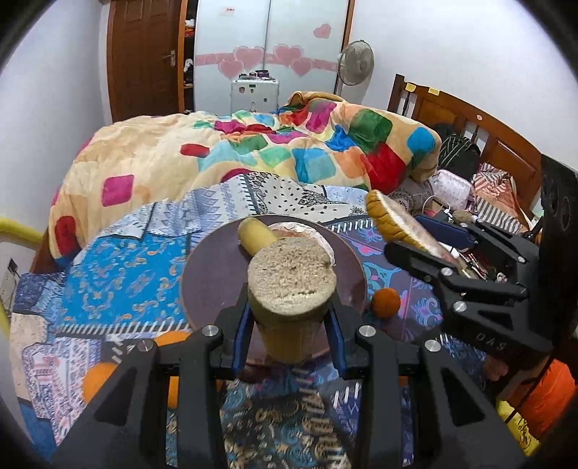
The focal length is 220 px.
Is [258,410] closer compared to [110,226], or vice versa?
[258,410]

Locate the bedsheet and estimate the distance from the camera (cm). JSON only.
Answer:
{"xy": [119, 260], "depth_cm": 22.8}

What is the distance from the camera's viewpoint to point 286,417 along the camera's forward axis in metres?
0.134

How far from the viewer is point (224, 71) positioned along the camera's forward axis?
4.796 ft

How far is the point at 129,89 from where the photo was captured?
60.01 inches

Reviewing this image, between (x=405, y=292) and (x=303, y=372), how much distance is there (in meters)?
0.155

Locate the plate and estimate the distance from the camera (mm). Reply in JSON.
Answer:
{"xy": [202, 267], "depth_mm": 232}

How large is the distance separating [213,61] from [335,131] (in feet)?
4.861

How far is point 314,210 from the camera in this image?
373 mm

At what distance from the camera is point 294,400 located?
147 mm

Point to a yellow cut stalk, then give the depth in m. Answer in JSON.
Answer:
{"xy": [289, 289], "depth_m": 0.086}

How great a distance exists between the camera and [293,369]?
169 mm

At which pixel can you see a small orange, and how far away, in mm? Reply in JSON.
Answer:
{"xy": [385, 302], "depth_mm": 203}

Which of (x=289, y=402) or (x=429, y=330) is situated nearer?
(x=289, y=402)

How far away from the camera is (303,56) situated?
1.561 meters

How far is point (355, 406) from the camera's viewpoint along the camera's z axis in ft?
0.462

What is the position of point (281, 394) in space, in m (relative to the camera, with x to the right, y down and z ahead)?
(-0.007, 0.136, 0.151)

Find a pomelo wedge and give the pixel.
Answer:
(307, 231)

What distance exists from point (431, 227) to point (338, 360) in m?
0.144

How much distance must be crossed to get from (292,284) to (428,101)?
1.604m

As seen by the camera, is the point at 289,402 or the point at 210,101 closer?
the point at 289,402

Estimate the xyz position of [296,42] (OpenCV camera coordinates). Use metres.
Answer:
(0.055, -1.700, 1.442)
